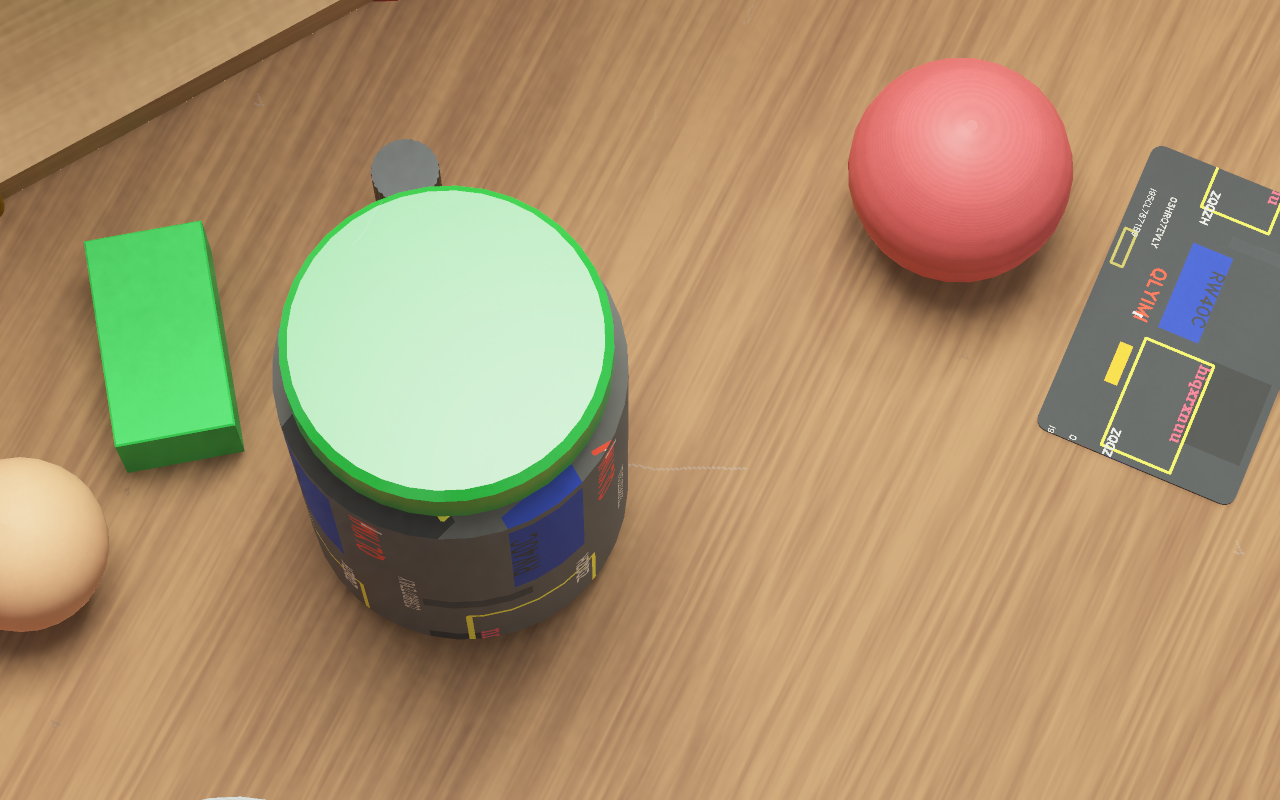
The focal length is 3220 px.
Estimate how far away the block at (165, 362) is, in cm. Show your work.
Actual span ≈ 5.9 cm
Endpoints: (143, 231), (182, 462)
Span in the image = √((182 - 143)² + (462 - 231)²) = 234 px
Depth = focal length · actual span / span in the image = 3220 · 5.9 / 234 = 81.2 cm
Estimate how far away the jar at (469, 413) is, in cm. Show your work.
Actual span ≈ 7.8 cm
Endpoints: (277, 413), (627, 413)
Span in the image = 627 - 277 = 350 px
Depth = focal length · actual span / span in the image = 3220 · 7.8 / 350 = 71.8 cm
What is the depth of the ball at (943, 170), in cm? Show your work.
Actual span ≈ 5.6 cm
Endpoints: (848, 170), (1072, 170)
Span in the image = 1072 - 848 = 224 px
Depth = focal length · actual span / span in the image = 3220 · 5.6 / 224 = 80.5 cm
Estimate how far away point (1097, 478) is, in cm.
82.1
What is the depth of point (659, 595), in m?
0.81
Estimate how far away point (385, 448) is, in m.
0.70
